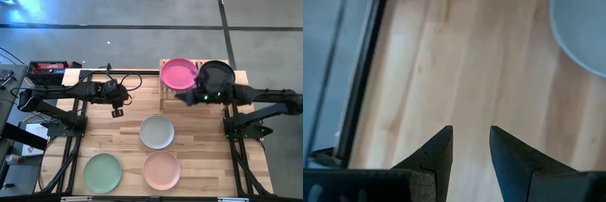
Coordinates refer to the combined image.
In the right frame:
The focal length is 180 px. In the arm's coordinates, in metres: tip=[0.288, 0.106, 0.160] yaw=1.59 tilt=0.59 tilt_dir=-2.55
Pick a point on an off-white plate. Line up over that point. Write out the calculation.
Off-white plate: pixel (601, 39)
Where the gripper would land: (504, 130)
Error right in the picture ≈ 0.129 m
Error up in the picture ≈ 0.117 m
Picture right, in the arm's axes = (cos(yaw), sin(yaw)) = (cos(1.59), sin(1.59)) = (-0.019, 1.000)
Picture up, in the arm's axes = (-sin(yaw), cos(yaw)) = (-1.000, -0.019)
Move = error right * picture right + error up * picture up = 0.129 * (-0.019, 1.000) + 0.117 * (-1.000, -0.019) = (-0.119, 0.127) m
Goal = tip + move = (0.288, 0.106) + (-0.119, 0.127) = (0.169, 0.233) m
Length of the move = sqrt((-0.119)^2 + 0.127^2) = 0.174 m
Lined up already (within 0.02 m)? 0.174 >= 0.02, so no
